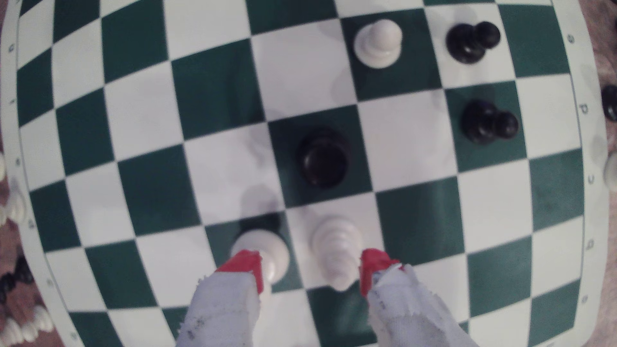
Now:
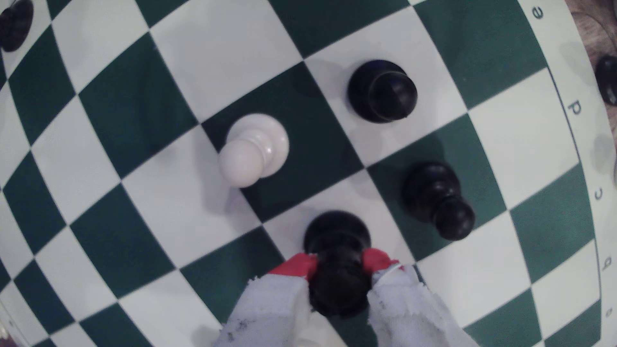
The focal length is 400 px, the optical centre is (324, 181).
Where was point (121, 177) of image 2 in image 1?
[254, 34]
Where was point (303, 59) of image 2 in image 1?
[423, 6]
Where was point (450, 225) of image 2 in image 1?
[503, 124]
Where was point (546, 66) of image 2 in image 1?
[569, 73]
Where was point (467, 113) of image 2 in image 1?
[514, 80]
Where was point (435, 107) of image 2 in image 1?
[496, 68]
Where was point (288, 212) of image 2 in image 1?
[381, 100]
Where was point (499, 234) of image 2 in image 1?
[516, 176]
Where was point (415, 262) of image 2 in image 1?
[458, 173]
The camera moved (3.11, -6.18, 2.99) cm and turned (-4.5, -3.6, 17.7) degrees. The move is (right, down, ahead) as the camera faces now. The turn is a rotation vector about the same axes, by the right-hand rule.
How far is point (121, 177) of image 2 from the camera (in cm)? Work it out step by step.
In image 1: (254, 34)
Lens distortion: too large to triangulate
Depth by eye: about 12.1 cm
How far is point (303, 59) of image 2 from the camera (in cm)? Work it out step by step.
In image 1: (423, 6)
Lens distortion: too large to triangulate
Depth by eye: about 11.1 cm
